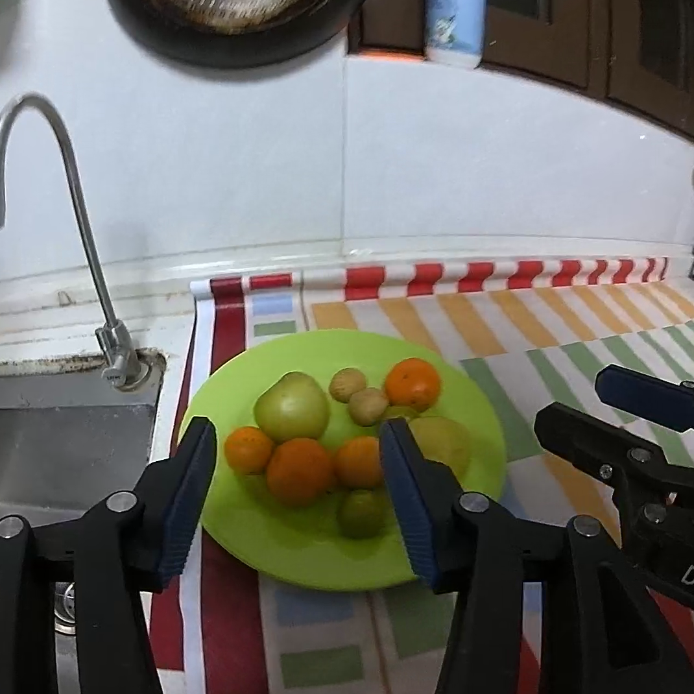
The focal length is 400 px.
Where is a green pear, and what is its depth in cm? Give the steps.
Position in the image: (293, 406)
Edge pixels: (267, 435), (322, 388)
Span in the image = √((322 − 267)² + (435 − 388)²) = 72 px
Physical span ≈ 4.6 cm
Distance = focal length × physical span ÷ span in the image = 400 × 4.6 ÷ 72 = 25.6 cm
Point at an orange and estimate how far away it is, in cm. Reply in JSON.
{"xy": [300, 471], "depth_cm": 21.1}
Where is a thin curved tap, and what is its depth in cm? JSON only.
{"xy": [124, 371], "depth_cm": 31.9}
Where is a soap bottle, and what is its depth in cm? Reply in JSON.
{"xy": [455, 26], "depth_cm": 28.7}
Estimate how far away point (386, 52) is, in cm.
33.5
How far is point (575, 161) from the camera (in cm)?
37.0
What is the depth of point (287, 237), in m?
0.398
